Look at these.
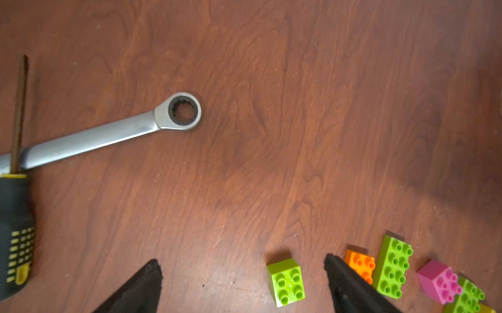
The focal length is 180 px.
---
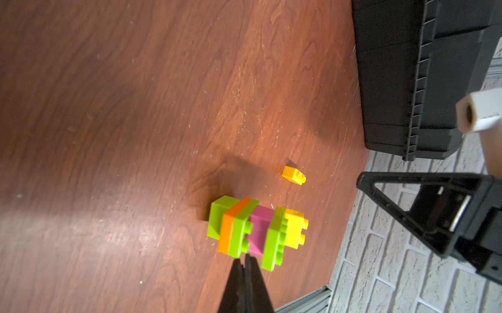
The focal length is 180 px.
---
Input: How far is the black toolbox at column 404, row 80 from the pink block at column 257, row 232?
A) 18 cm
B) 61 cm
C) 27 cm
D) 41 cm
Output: D
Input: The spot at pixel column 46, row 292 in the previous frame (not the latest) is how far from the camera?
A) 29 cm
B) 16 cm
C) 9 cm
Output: B
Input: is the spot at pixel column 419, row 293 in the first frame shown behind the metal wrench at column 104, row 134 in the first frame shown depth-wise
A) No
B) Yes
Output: B
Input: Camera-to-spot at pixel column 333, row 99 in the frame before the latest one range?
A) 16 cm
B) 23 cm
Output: B
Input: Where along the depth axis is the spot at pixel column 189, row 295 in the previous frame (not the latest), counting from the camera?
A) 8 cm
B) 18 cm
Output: B
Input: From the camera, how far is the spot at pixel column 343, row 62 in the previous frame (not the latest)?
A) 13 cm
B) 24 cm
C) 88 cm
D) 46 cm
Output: B
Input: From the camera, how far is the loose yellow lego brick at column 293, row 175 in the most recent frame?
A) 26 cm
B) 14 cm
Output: A
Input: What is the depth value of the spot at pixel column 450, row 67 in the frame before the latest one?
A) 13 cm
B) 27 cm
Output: B
